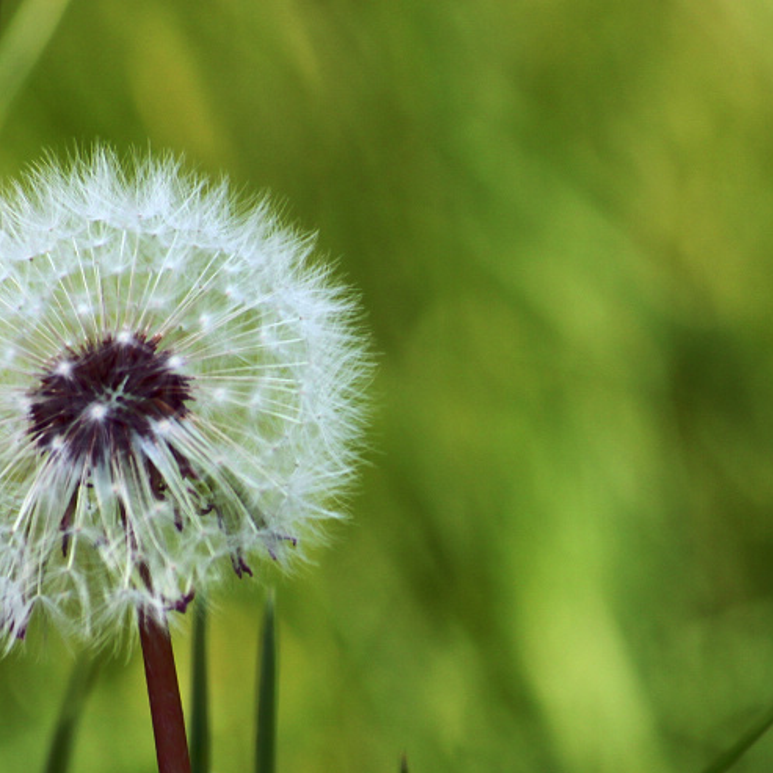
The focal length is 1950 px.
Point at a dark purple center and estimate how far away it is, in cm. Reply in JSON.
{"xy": [107, 399], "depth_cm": 16.5}
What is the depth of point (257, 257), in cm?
18.5
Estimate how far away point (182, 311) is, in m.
0.180
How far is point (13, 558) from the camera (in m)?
0.170
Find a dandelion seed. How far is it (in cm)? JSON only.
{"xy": [97, 403], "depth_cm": 16.3}
